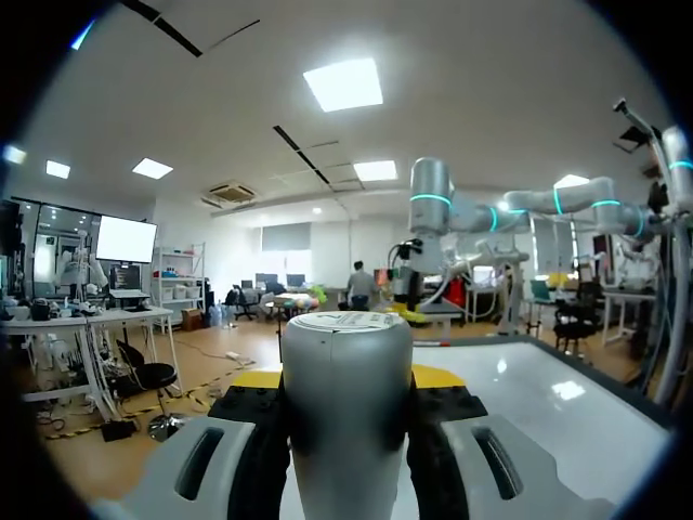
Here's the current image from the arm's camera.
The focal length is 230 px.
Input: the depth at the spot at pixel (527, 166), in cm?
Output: The spot at pixel (527, 166) has a depth from the camera of 249.8 cm.
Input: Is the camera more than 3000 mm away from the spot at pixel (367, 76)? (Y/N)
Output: N
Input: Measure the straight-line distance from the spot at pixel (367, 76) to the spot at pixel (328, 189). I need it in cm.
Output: The spot at pixel (367, 76) and the spot at pixel (328, 189) are 271.5 cm apart.
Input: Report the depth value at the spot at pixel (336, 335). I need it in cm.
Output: Seen from the camera, the spot at pixel (336, 335) lies at a depth of 7.1 cm.
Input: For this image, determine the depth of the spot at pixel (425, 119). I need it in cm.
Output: The distance from the camera to the spot at pixel (425, 119) is 199.4 cm.
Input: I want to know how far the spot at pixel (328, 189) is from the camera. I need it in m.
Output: The depth of the spot at pixel (328, 189) is 4.023 m.
